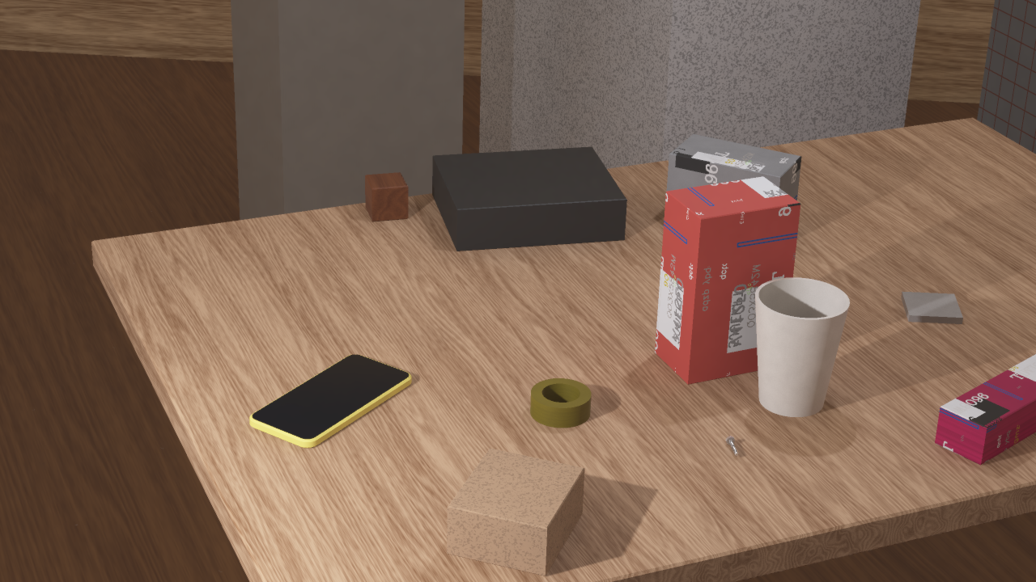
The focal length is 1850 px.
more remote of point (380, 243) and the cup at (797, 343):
Point (380, 243)
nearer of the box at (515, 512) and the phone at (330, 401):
The box
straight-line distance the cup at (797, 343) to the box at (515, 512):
1.0ft
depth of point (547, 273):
5.9ft
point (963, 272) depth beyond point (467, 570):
1.6ft
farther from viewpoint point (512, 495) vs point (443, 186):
Point (443, 186)
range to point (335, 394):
5.1ft
